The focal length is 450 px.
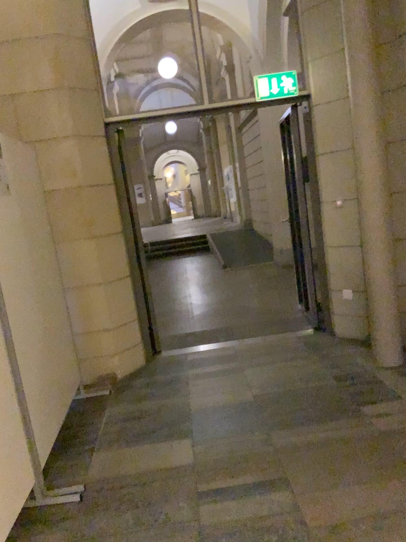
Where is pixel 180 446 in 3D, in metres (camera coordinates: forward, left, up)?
(2.63, 0.13, -1.06)

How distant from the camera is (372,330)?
346 cm

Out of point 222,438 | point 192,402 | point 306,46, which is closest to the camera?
point 222,438

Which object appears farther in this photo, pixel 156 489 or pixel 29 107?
pixel 29 107

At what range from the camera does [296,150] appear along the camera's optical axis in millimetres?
4320

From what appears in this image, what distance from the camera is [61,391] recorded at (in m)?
2.98

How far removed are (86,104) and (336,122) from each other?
6.70 ft

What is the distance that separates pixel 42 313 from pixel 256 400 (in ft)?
4.99

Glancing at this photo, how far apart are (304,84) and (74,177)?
2140 millimetres

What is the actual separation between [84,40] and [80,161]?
96 cm

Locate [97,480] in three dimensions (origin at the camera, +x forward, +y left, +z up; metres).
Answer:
(2.42, 0.56, -1.15)

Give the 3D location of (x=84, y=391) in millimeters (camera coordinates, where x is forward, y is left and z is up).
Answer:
(3645, 948, -1021)

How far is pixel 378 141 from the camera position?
3203 millimetres

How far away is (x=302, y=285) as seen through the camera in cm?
474

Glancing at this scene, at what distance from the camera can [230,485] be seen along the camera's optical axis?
2.22 metres

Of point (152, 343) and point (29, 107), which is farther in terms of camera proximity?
point (152, 343)

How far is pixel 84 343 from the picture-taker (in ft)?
12.5

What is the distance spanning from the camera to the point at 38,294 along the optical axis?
2752mm

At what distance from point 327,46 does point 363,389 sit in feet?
8.76

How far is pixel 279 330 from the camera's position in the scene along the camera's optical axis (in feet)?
14.8

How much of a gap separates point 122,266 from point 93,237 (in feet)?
1.22

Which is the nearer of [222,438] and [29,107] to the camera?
[222,438]

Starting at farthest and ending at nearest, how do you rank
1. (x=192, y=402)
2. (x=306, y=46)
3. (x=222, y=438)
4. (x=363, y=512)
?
(x=306, y=46) → (x=192, y=402) → (x=222, y=438) → (x=363, y=512)
